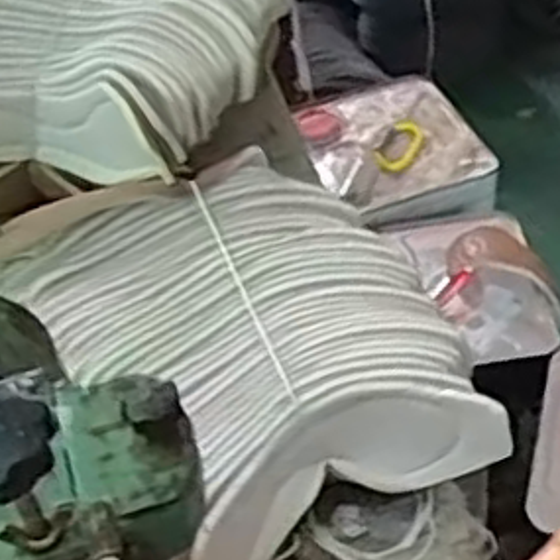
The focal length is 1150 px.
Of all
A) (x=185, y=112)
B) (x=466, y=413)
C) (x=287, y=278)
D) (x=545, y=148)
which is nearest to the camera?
(x=466, y=413)

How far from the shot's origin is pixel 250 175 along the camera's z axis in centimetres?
83.7

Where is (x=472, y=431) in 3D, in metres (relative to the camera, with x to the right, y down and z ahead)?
(0.113, 0.089, 0.672)

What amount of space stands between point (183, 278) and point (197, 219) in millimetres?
57

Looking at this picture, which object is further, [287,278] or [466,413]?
[287,278]

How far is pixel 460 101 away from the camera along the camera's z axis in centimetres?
193.3

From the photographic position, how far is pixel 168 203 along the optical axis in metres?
0.82

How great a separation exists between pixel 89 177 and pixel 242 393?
10.89 inches

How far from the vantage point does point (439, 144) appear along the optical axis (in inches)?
59.60

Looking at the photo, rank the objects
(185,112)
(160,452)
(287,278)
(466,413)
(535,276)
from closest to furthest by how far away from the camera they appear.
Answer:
(160,452) < (466,413) < (287,278) < (185,112) < (535,276)

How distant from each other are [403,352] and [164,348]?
15.3 centimetres

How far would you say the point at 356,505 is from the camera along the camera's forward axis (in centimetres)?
70.6

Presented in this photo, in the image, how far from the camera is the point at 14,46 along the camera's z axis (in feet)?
2.97

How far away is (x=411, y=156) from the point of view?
1492 millimetres

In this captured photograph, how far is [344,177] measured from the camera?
1.49 metres

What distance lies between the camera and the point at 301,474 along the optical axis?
683 millimetres

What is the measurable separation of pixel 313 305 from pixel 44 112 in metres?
0.29

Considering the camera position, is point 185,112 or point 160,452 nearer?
point 160,452

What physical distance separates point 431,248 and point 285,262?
0.63 metres

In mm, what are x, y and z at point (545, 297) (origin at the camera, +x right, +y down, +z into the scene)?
(304, 20, 1304)

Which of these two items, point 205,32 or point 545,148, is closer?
point 205,32

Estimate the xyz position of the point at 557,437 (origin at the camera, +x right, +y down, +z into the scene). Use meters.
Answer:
(0.283, 0.161, 1.159)

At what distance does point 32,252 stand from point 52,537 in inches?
16.94
